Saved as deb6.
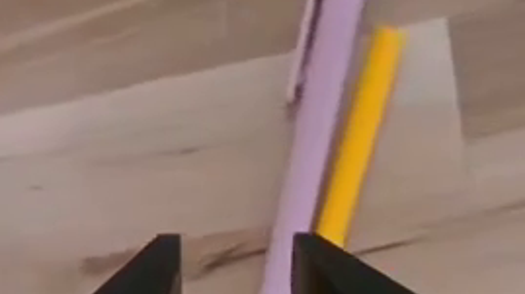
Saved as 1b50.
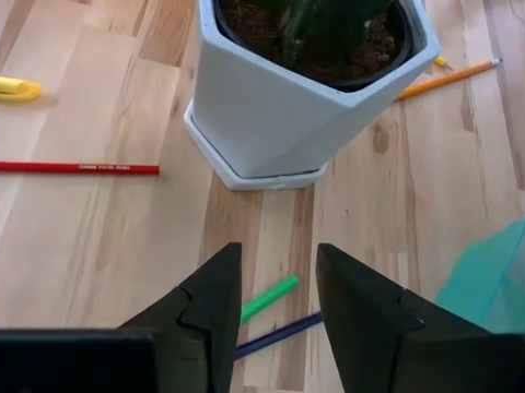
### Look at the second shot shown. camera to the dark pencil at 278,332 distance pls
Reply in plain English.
Maybe 255 mm.

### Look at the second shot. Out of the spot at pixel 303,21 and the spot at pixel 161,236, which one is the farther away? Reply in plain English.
That's the spot at pixel 161,236.

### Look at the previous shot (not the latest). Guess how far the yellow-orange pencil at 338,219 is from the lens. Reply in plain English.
167 mm or so.

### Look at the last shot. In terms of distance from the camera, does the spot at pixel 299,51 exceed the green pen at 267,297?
no

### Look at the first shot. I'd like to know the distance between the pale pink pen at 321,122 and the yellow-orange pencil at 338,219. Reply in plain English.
Best guess: 26 mm.

